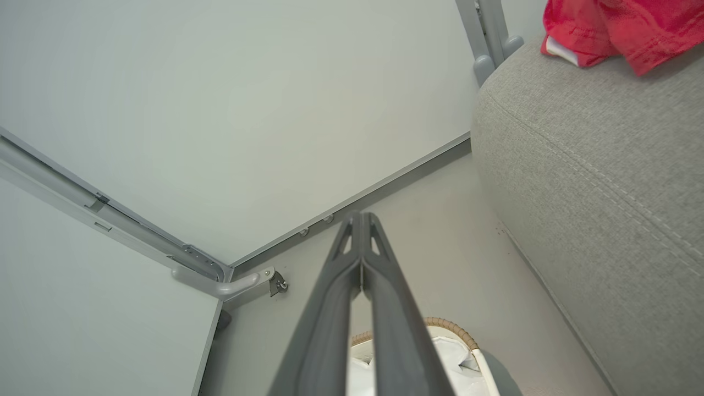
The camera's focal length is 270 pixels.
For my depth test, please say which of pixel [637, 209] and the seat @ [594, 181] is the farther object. The seat @ [594, 181].
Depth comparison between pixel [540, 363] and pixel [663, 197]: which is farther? Pixel [540, 363].
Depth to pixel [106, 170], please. 27.0 inches.
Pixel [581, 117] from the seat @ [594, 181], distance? 2.3 inches.
